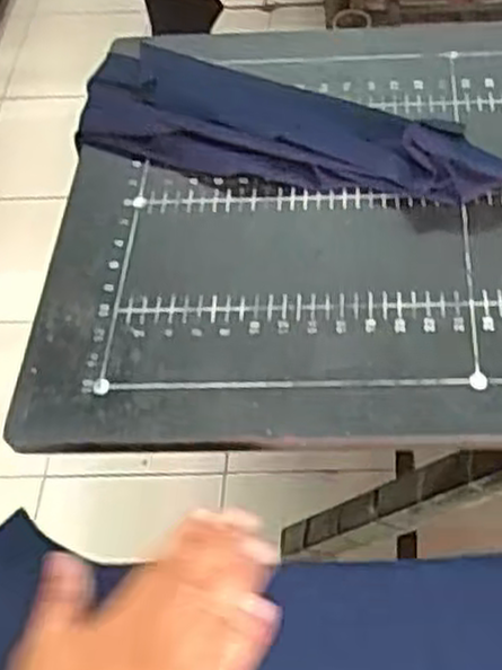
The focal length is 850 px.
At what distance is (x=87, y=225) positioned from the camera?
2.230 feet

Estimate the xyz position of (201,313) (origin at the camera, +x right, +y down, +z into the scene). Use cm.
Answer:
(-3.3, -1.7, 61.0)

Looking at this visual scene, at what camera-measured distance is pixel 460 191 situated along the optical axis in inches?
24.49

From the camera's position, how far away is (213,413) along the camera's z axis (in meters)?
0.561

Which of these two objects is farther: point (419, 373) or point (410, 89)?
point (410, 89)

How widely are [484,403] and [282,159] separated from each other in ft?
0.825

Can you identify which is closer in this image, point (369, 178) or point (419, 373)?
point (419, 373)

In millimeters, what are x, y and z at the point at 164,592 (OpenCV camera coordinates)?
(-45, 140, 496)

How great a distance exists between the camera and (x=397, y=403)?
0.547 m

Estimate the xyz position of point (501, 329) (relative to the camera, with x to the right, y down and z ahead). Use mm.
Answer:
(171, -4, 566)

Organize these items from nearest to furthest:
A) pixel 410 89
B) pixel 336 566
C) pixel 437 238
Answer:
pixel 336 566
pixel 437 238
pixel 410 89

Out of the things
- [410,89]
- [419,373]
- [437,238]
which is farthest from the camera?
[410,89]

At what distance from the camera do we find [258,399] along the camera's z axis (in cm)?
56.3

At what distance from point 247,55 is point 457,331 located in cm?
33.9

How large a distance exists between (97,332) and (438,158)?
0.278 m

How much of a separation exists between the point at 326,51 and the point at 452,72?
0.116 m

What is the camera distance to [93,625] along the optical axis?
1.587 ft

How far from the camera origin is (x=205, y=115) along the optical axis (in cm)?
69.1

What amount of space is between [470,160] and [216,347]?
0.235m

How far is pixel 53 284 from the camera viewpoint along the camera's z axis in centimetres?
64.9

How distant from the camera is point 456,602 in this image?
0.465 metres

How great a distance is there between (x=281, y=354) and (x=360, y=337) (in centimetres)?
5.5
